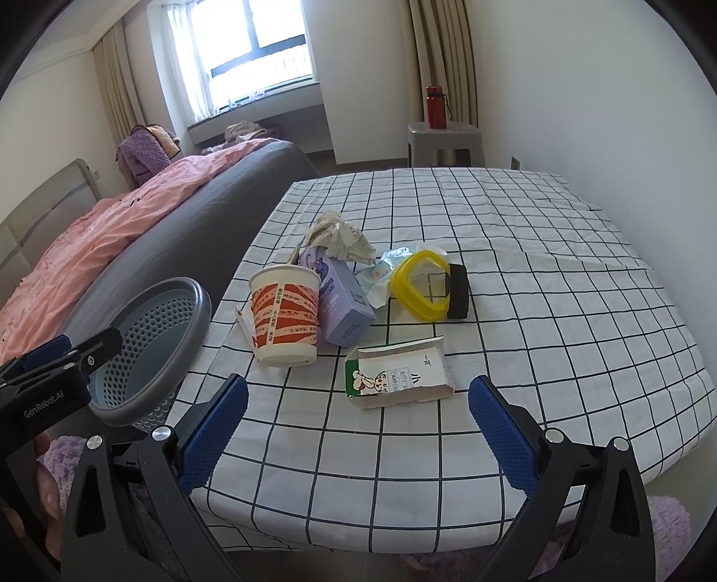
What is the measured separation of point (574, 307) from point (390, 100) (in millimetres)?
1917

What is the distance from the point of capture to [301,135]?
7.252 feet

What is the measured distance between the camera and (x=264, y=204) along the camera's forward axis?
0.893 metres

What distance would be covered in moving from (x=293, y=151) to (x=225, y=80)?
2.138 m

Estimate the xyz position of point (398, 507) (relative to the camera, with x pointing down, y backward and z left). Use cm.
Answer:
(14.8, -15.4, -2.8)

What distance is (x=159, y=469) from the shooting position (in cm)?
4.6

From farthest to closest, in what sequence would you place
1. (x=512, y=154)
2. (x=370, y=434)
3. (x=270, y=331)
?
(x=512, y=154)
(x=270, y=331)
(x=370, y=434)

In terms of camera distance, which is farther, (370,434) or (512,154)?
(512,154)

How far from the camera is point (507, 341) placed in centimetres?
24.2

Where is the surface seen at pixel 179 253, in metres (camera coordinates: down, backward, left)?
(-0.111, -0.551, 0.428)

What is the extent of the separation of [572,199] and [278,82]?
282.8 cm

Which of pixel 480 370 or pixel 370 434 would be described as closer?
pixel 370 434

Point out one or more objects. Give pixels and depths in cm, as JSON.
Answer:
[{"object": "green-and-white milk carton", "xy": [399, 378], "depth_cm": 20.9}, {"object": "yellow lid", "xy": [418, 295], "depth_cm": 26.2}, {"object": "purple box", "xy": [342, 299], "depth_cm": 25.6}, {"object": "red-and-white paper cup", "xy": [286, 323], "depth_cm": 22.6}]

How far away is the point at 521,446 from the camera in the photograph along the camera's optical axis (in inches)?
2.44

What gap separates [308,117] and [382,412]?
2.582 m

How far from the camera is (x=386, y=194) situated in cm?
52.1

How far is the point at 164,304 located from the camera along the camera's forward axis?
412 mm

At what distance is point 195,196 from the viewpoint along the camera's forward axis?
683 mm
